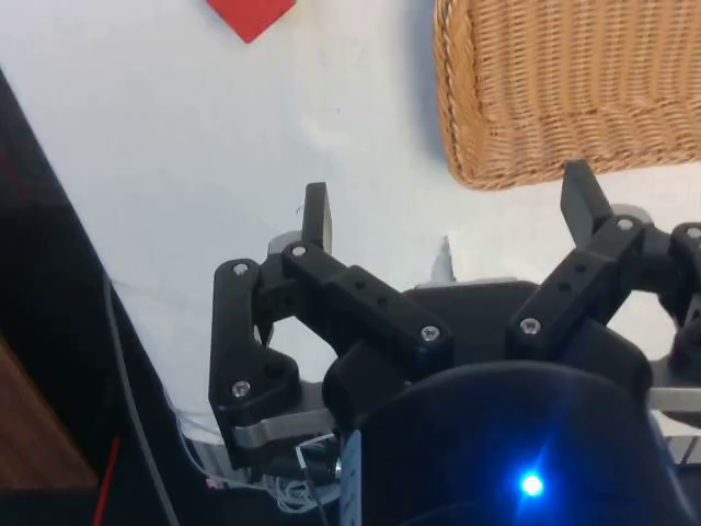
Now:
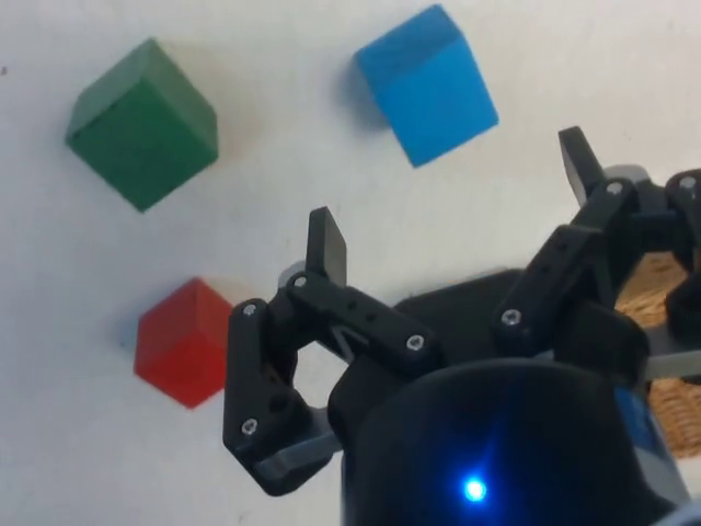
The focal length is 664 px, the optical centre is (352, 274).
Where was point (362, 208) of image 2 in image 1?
out of view
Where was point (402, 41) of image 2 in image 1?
out of view
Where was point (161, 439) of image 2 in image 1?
[230, 112]
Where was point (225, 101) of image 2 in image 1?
out of view
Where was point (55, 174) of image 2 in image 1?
out of view
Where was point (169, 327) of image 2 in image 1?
out of view
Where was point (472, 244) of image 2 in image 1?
out of view
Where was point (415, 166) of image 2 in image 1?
out of view
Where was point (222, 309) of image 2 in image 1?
out of view
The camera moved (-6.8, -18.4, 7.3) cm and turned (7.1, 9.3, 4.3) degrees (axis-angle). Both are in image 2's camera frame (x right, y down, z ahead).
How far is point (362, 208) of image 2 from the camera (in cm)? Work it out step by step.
In image 1: out of view, so can't triangulate
Depth by eye ≈ 40.9 cm
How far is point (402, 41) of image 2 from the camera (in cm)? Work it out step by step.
In image 1: out of view, so can't triangulate
Depth by eye ≈ 33.2 cm
